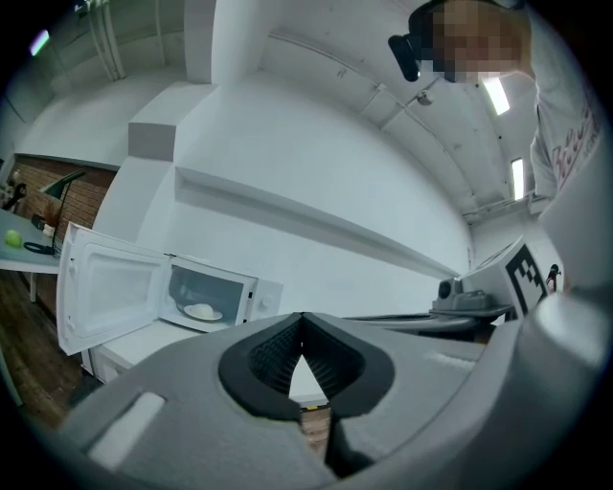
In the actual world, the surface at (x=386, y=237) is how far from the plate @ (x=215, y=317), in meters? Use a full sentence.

The distance separating the surface at (x=386, y=237) and the plate @ (x=215, y=317) is roughly 1.261 m.

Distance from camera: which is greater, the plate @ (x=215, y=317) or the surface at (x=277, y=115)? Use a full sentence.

Of the plate @ (x=215, y=317) and the surface at (x=277, y=115), the one sitting further away is the surface at (x=277, y=115).

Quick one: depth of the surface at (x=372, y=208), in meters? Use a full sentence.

In this image, the depth of the surface at (x=372, y=208) is roughly 1.097 m.

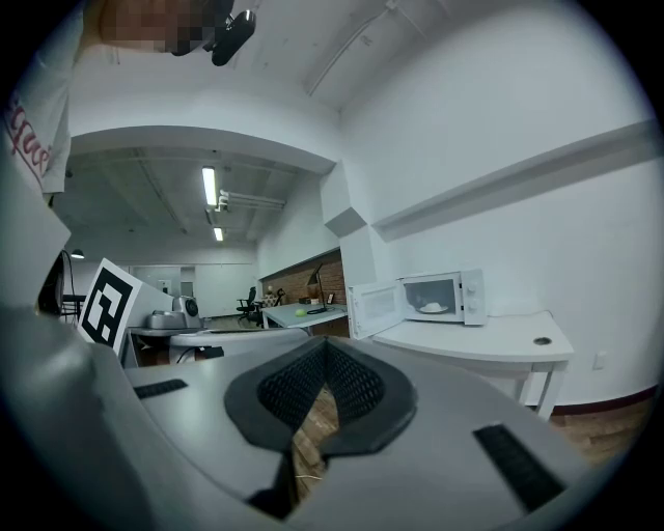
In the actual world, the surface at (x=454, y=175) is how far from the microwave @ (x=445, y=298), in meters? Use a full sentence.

The distance separating the surface at (x=454, y=175) and the microwave @ (x=445, y=298) is roughly 0.709 m.

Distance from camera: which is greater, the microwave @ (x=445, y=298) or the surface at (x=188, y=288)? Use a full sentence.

Of the microwave @ (x=445, y=298) and the surface at (x=188, y=288), the one sitting further away is the surface at (x=188, y=288).

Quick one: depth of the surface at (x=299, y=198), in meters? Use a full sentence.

In this image, the depth of the surface at (x=299, y=198) is roughly 2.641 m.

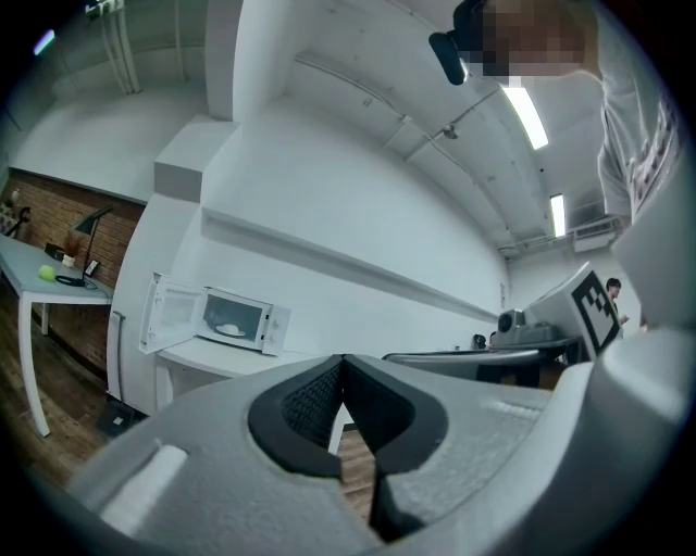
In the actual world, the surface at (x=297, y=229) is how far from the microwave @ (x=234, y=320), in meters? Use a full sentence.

The distance separating the surface at (x=297, y=229) and the microwave @ (x=234, y=320) is roughly 0.696 m.

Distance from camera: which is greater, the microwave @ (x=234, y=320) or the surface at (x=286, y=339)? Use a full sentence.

Of the microwave @ (x=234, y=320) and the surface at (x=286, y=339), the one sitting further away is the surface at (x=286, y=339).

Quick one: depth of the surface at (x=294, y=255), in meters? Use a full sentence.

In this image, the depth of the surface at (x=294, y=255) is roughly 1.208 m.

